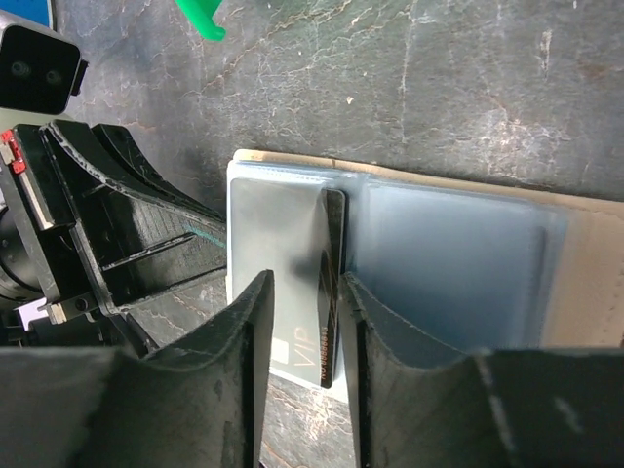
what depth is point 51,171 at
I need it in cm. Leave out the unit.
18.3
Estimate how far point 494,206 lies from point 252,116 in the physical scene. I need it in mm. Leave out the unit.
124
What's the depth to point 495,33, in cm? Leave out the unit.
10.7
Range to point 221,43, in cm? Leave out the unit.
19.4
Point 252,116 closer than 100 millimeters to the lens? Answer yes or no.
No.
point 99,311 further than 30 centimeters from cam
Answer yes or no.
No.
